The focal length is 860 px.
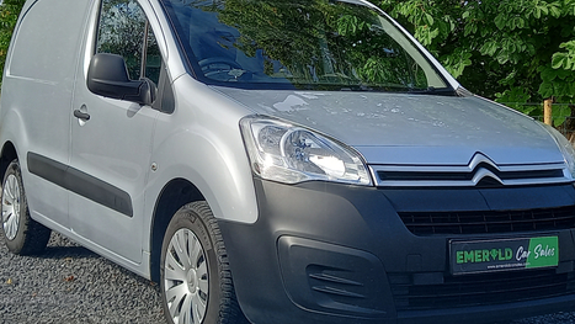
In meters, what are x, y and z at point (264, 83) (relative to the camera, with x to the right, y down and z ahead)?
(-0.11, -0.38, 4.17)

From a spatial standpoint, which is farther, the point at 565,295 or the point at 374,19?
the point at 374,19

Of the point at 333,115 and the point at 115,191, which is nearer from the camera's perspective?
the point at 333,115

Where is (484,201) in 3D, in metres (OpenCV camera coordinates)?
(0.80, 0.16, 3.48)

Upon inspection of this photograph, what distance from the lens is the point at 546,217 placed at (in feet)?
12.0

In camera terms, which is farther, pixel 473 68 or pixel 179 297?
pixel 473 68

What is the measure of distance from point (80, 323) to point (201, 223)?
1288 mm

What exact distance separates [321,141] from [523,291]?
1.08 meters

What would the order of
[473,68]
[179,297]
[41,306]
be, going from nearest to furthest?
1. [179,297]
2. [41,306]
3. [473,68]

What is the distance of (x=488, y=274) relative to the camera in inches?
138

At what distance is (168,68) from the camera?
165 inches

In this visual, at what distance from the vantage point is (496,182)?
3.57 meters

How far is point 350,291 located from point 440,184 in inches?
22.1

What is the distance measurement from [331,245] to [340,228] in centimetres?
8

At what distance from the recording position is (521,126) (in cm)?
412

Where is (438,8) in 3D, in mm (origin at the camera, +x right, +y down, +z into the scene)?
(1750, -1778, 9892)

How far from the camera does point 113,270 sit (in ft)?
19.7

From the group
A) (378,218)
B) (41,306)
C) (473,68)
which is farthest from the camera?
(473,68)

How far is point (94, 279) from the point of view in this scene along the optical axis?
5745mm

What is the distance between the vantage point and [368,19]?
17.3 ft

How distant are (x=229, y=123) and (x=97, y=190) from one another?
1.36 metres

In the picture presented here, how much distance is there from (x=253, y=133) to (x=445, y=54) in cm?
728

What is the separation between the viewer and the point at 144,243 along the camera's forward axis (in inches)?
169
